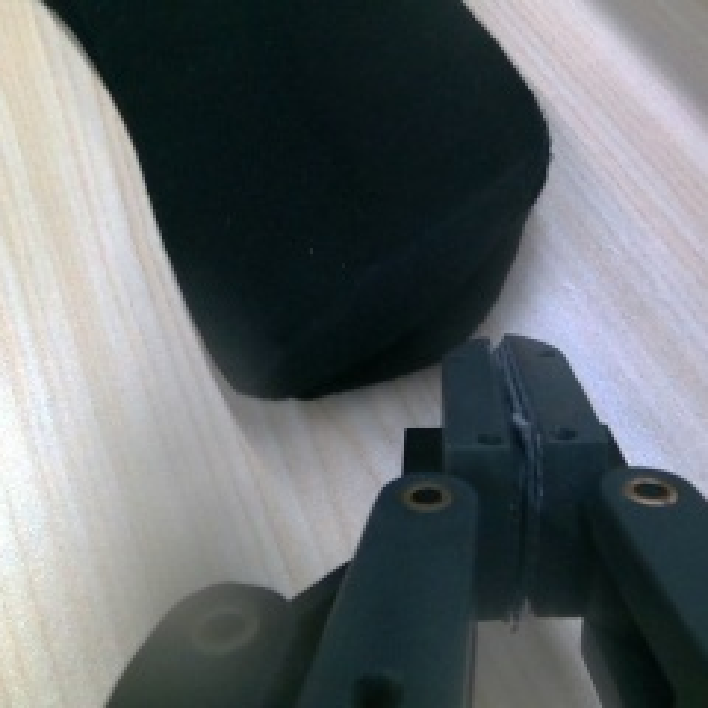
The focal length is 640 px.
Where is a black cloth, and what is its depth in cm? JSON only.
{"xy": [334, 125], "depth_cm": 14.2}
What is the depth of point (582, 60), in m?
0.15
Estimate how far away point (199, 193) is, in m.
0.14
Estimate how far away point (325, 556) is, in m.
0.11
